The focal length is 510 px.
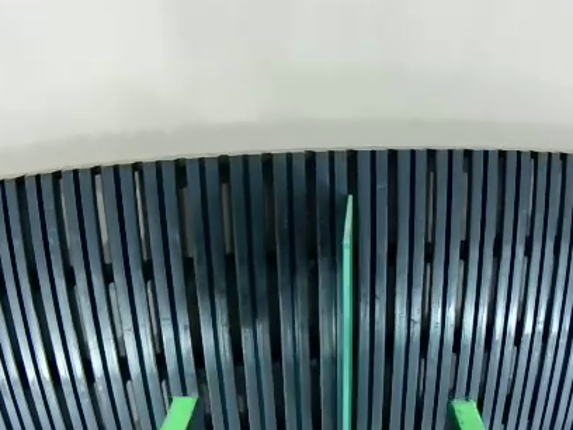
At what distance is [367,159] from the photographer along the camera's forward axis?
0.614 feet

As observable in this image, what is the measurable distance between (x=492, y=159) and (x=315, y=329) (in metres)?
0.10

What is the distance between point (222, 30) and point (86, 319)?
12.8cm

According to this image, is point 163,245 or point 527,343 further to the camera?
point 527,343

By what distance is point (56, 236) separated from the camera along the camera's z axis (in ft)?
0.59

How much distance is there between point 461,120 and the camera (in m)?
0.21

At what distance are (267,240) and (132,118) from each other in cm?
7.4

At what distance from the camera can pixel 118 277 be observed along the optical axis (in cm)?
18.6

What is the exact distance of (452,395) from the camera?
21.3cm

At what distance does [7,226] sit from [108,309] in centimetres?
5.4

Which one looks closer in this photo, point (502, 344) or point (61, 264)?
point (61, 264)

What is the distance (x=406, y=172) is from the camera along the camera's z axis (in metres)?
0.19

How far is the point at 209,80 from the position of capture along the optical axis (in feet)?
0.65

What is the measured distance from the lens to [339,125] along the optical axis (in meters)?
0.21

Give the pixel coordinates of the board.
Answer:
(347, 346)

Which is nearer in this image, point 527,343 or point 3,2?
point 3,2

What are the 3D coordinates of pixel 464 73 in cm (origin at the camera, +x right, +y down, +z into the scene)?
(7.7, -6.4, 20.6)

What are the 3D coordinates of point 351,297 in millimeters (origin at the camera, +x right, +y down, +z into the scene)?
(26, 32, 196)
